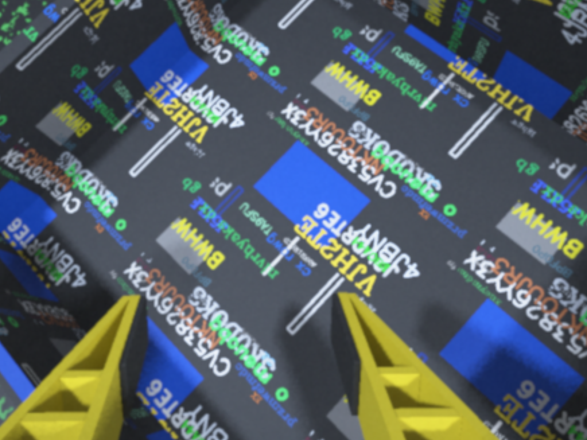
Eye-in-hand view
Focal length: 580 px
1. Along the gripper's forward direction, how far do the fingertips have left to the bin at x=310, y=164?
roughly 8.2 centimetres
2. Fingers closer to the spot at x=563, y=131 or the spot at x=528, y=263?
the spot at x=528, y=263
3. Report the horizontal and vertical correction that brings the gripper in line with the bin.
2.4 centimetres to the right and 0.9 centimetres up
